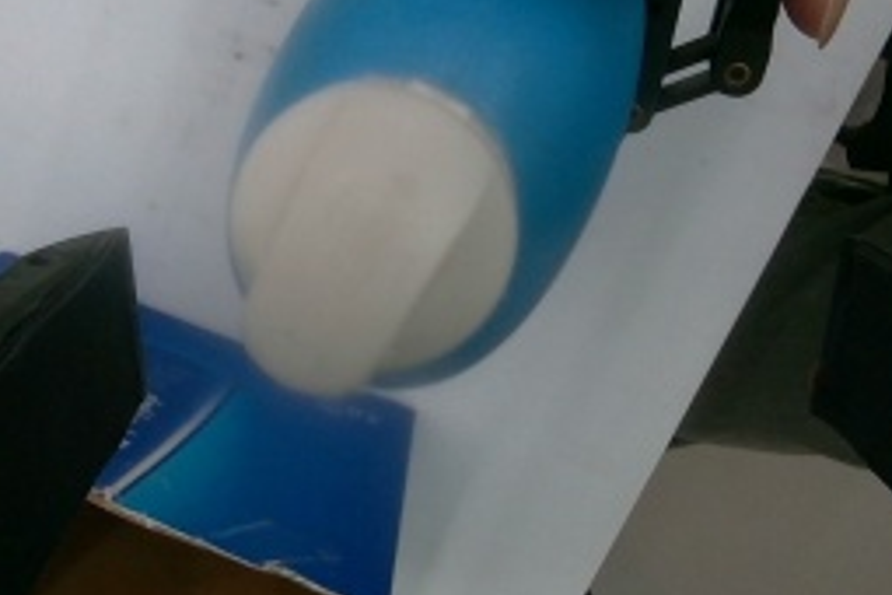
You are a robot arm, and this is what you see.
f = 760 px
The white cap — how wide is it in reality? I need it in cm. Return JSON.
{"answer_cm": 3}
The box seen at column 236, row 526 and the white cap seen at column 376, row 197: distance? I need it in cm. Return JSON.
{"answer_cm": 23}
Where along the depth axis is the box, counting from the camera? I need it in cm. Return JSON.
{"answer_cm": 28}
